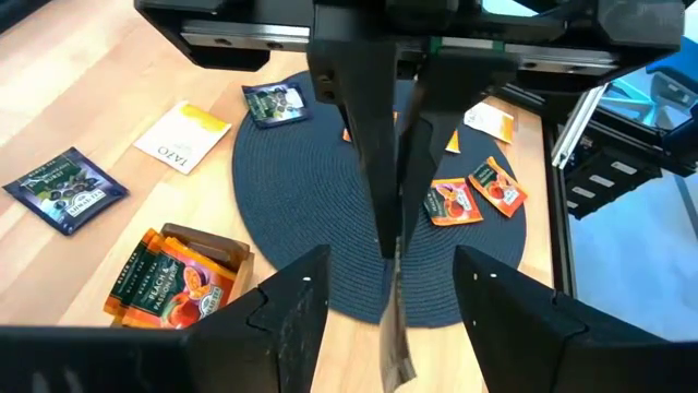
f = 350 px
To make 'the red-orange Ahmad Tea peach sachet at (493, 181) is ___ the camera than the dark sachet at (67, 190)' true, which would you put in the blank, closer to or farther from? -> farther from
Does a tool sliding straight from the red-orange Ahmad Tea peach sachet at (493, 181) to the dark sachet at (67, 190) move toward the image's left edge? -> yes
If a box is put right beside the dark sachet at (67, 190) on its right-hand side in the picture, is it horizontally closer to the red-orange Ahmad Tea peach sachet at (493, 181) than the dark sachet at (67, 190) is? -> yes
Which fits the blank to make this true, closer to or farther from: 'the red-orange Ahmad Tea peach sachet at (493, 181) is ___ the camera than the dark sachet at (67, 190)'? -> farther from
